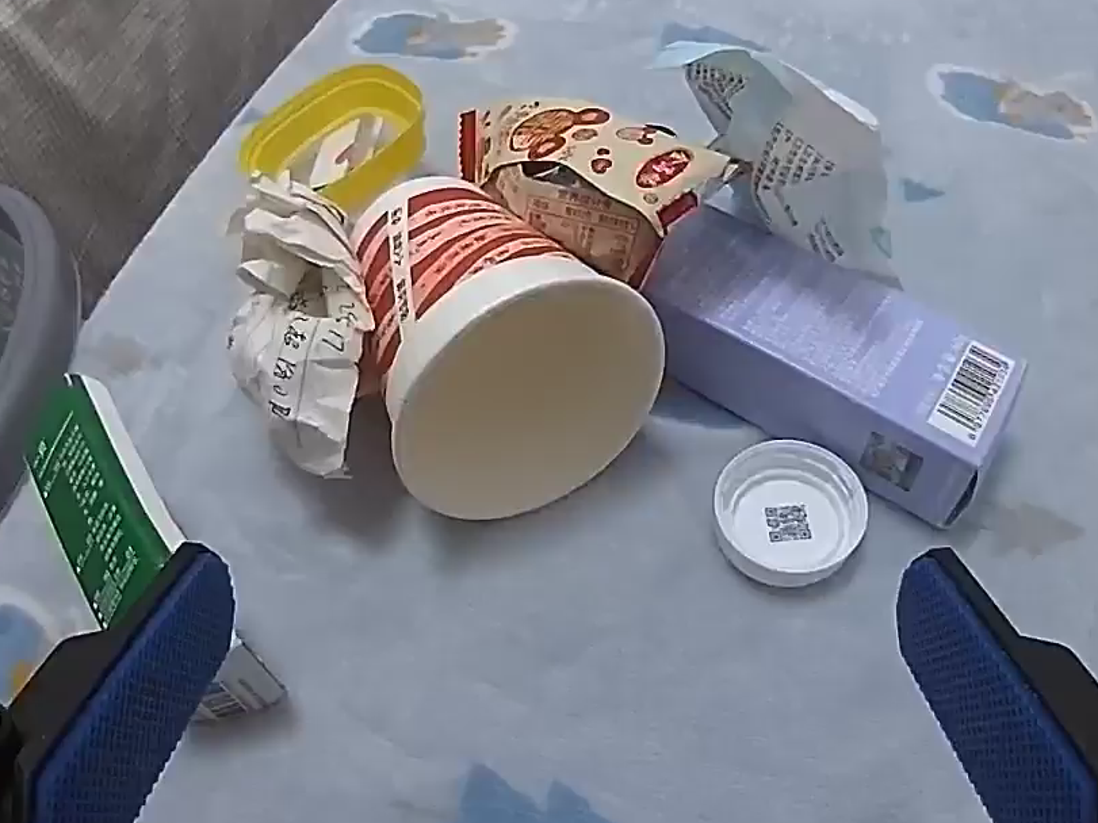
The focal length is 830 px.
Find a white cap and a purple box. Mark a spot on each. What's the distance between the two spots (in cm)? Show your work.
White cap: at (791, 512), depth ≈ 21.5 cm
Purple box: at (825, 349), depth ≈ 21.3 cm
Gap in the image plane ≈ 4.5 cm
Depth gap = 21.5 − 21.3 = 0.2 cm
Distance = √(gap in the image plane² + depth gap²) = √(4.5² + 0.2²) = 4.5 cm
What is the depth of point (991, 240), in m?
0.286
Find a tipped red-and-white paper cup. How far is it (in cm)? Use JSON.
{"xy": [513, 349], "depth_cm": 18.7}
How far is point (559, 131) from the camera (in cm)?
23.2
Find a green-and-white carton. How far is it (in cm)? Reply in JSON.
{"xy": [100, 512], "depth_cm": 16.8}
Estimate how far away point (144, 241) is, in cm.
31.1
